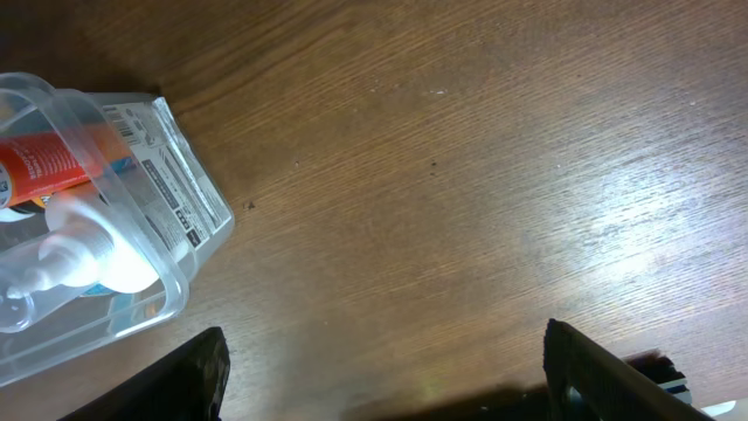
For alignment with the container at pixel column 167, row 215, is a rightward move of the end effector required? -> No.
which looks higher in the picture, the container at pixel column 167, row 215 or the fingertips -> The container at pixel column 167, row 215.
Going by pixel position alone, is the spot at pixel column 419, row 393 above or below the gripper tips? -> Below.
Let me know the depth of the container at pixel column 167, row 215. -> About 8.2 inches.
